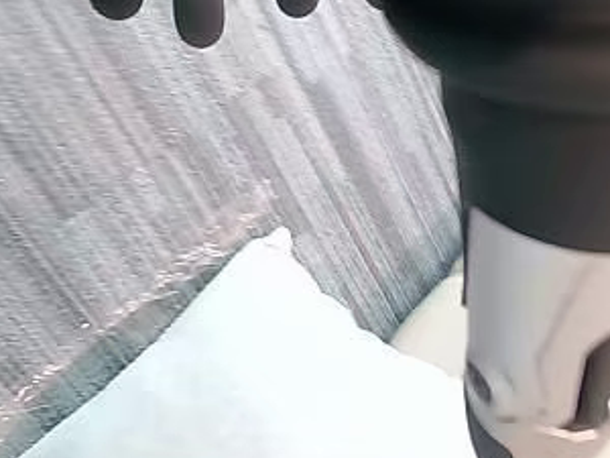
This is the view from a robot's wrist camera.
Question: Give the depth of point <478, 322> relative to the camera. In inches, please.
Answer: 3.5in.

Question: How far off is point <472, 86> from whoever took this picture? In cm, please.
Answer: 6.2cm.

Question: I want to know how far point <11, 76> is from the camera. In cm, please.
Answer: 56.5cm.

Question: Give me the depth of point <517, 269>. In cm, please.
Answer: 7.6cm.

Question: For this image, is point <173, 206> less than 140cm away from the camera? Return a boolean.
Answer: True

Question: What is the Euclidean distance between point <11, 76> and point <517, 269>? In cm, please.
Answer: 59.5cm.

